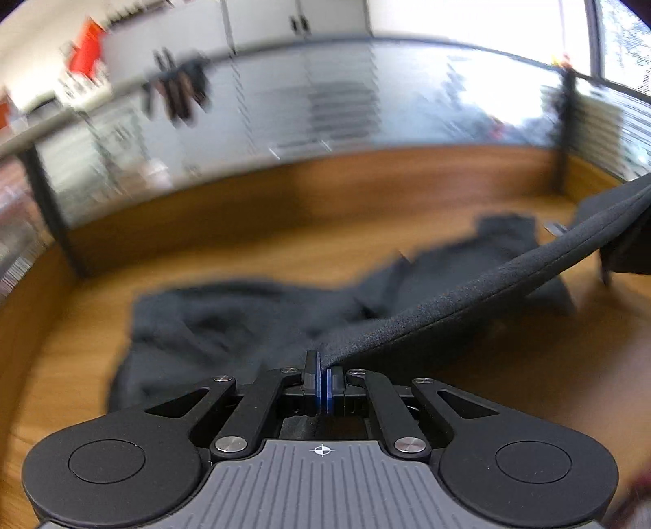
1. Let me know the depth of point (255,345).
About 0.325 m
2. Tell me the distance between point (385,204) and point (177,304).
About 0.418 m
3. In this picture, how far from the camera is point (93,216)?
About 0.482 m
